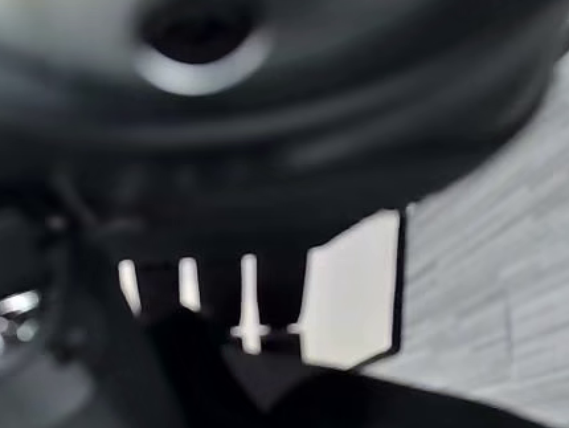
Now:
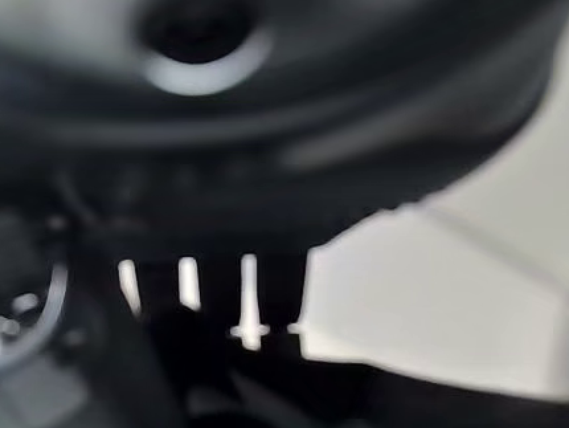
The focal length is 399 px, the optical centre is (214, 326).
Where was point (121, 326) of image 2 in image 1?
on the gripper
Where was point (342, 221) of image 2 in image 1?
on the gripper
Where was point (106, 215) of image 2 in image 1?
on the gripper
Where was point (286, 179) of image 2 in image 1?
on the gripper
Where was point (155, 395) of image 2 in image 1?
on the gripper
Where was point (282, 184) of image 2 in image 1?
on the gripper
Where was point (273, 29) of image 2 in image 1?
on the gripper
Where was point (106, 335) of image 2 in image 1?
on the gripper
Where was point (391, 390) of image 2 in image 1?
on the gripper
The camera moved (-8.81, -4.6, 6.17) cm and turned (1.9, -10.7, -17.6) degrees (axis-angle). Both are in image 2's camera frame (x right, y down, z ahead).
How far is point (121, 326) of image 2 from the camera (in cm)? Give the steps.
In image 1: it moves with the camera, so can't triangulate
Depth by eye ≈ 7.3 cm
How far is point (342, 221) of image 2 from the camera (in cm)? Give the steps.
In image 1: it moves with the camera, so can't triangulate
Depth by eye ≈ 6.9 cm
